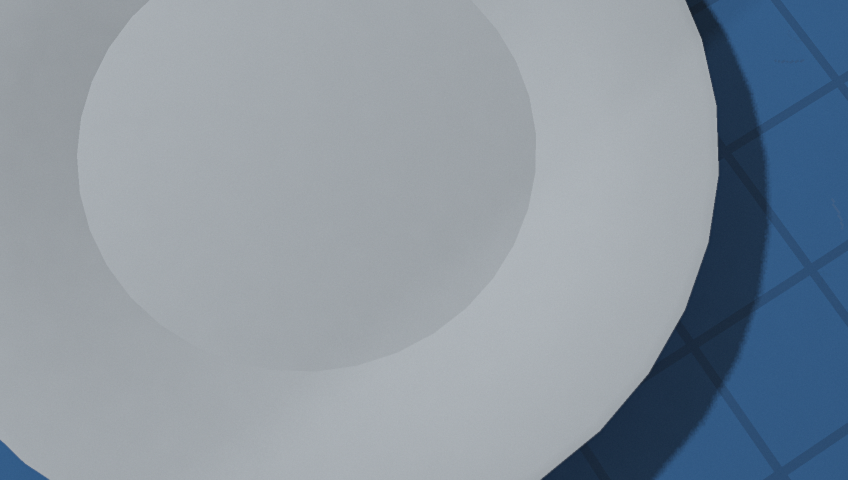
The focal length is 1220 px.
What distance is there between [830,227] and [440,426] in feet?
0.43

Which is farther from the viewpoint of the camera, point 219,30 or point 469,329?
point 219,30

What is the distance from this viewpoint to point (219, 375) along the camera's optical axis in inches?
13.49

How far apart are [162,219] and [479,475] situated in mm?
118

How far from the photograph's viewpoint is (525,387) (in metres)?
0.34

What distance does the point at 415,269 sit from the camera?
353mm

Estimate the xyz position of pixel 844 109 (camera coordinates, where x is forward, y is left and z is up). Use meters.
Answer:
(0.373, -0.129, 0.040)

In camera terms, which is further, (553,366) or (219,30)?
(219,30)

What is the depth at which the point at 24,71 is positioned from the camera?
361 mm

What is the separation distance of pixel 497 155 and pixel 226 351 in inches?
3.85

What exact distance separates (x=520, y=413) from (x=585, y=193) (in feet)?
0.22

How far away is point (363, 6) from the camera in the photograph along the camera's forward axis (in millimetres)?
375

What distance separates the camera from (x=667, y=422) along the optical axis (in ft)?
1.14

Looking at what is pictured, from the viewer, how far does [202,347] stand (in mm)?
346

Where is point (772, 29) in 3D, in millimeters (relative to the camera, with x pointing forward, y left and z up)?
(380, -108, 66)

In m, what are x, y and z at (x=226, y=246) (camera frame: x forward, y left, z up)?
(0.354, 0.057, -0.002)

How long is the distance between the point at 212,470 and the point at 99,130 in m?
0.11

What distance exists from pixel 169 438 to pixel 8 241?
0.07m

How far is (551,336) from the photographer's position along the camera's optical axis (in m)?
0.34

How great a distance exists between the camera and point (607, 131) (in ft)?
1.18
